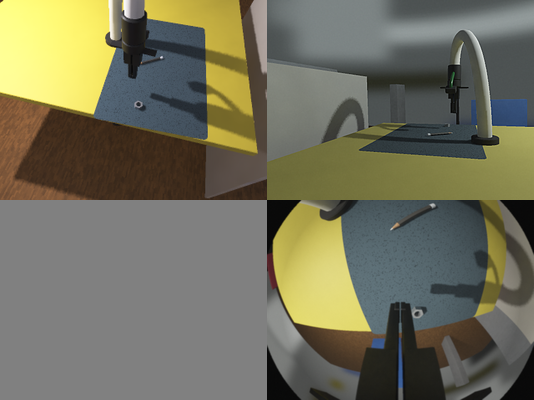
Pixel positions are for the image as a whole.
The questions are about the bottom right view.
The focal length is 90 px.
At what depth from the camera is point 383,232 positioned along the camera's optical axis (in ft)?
0.424

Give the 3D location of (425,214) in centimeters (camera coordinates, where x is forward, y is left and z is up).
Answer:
(11.0, -5.0, 17.0)

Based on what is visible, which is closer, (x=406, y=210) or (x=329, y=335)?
(x=406, y=210)

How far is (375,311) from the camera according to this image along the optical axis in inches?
8.46

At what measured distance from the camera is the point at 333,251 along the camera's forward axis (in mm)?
135

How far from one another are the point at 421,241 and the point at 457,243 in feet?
0.290

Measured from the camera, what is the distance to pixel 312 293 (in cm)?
17.8

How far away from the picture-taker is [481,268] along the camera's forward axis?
162 mm

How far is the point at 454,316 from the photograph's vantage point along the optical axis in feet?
0.782

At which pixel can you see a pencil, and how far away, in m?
(413,215), 0.106 m

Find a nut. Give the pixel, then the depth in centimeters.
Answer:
(418, 314), 21.7 centimeters

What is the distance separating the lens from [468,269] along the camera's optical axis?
0.166 meters

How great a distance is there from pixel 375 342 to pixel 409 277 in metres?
1.486

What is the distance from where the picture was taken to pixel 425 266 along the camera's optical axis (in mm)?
165

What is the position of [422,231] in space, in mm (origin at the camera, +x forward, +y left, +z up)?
(130, -42, 133)

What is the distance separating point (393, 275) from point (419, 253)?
0.069m

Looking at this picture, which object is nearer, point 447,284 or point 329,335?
point 447,284

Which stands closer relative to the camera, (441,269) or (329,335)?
(441,269)

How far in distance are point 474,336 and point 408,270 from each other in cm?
290.0
